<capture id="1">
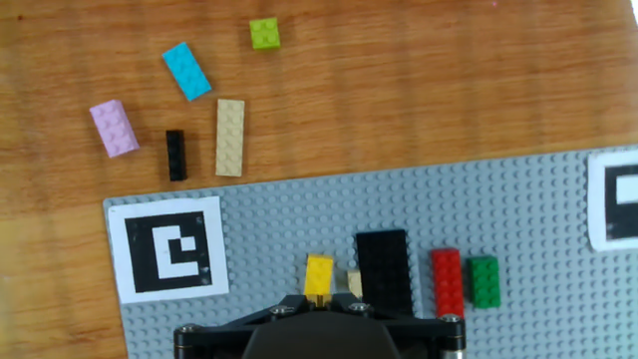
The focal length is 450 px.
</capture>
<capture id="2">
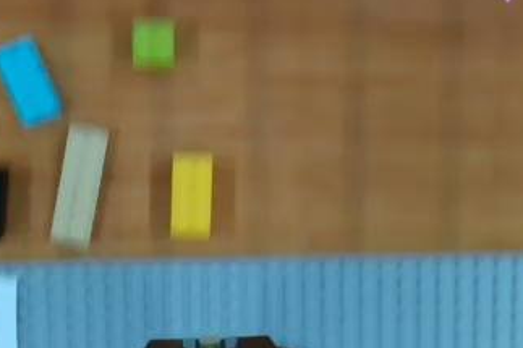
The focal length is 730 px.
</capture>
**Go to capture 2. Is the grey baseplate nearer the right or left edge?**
right

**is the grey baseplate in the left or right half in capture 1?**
right

